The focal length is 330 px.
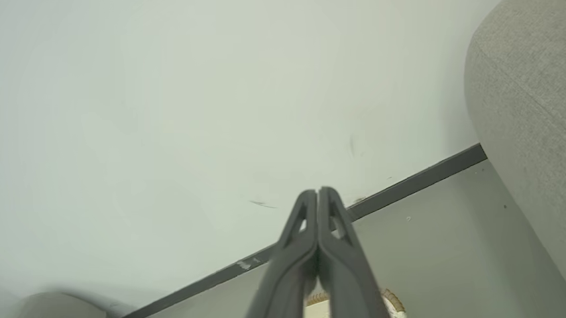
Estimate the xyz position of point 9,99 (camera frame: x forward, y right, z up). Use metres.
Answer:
(0.601, -0.483, 0.106)

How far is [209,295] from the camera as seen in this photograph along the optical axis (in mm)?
909

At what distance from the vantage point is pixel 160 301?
1.029 meters

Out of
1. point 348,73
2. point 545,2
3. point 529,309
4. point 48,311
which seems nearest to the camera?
point 545,2

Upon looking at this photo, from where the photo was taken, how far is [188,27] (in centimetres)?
49.8

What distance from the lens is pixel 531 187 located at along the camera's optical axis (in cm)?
28.5

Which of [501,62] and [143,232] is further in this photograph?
[143,232]

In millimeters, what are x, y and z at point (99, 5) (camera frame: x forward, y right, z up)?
(489, -259, 217)

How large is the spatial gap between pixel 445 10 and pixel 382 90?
141 mm

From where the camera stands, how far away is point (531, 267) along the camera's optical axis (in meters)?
0.426

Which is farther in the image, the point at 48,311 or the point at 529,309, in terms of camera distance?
the point at 48,311

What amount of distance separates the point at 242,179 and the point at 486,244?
0.462 meters

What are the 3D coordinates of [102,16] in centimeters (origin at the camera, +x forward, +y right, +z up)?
(49.8, -26.0, 20.6)

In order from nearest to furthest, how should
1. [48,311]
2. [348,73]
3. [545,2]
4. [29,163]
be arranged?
1. [545,2]
2. [348,73]
3. [29,163]
4. [48,311]

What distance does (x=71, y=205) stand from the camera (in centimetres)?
77.4

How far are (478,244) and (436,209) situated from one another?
0.111 m

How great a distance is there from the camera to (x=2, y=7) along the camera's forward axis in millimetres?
497

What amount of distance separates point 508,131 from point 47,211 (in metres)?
0.933

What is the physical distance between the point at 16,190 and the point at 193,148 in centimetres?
45.6

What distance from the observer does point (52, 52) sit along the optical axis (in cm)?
53.9

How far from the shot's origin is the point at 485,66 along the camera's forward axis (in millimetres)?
330

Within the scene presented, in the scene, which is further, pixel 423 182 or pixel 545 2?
pixel 423 182

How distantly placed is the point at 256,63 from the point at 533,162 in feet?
1.290
